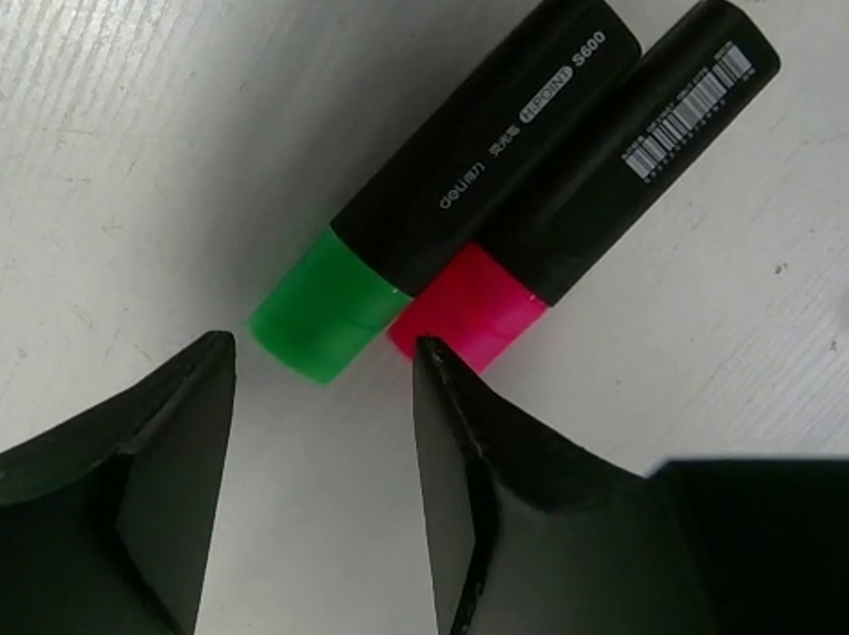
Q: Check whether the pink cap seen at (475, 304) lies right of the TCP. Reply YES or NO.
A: YES
